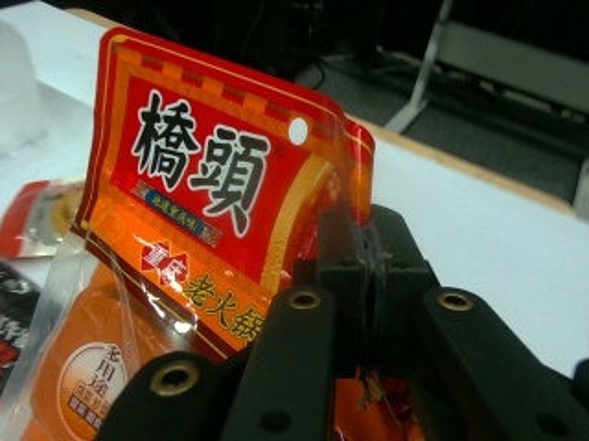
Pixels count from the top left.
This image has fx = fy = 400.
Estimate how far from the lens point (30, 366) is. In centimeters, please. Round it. Around 23 cm.
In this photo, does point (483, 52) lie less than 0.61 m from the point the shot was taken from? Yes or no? no
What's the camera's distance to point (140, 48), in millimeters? Estimated at 140 mm.
